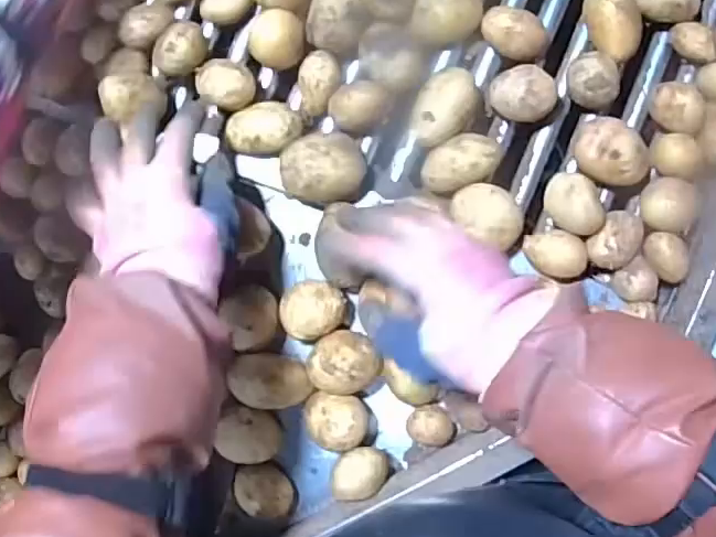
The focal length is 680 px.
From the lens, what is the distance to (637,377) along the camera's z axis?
31.9cm

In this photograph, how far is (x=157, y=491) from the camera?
1.121 ft

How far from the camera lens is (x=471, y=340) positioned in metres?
0.366

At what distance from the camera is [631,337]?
336 millimetres

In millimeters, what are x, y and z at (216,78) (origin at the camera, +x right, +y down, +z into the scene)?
(-106, -143, 485)

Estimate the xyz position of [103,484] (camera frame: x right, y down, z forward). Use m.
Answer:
(-0.138, 0.108, 0.329)

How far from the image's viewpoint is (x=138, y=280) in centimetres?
36.0

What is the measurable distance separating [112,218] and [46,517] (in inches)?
7.71

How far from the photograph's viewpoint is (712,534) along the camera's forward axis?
284 millimetres

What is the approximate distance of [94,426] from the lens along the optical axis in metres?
0.319

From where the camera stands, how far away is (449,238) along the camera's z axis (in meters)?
0.385

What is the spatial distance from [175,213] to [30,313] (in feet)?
0.698

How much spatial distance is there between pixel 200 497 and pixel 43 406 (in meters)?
0.109

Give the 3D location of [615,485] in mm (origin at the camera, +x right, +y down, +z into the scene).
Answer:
(130, 108, 313)

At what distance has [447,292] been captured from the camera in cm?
37.0
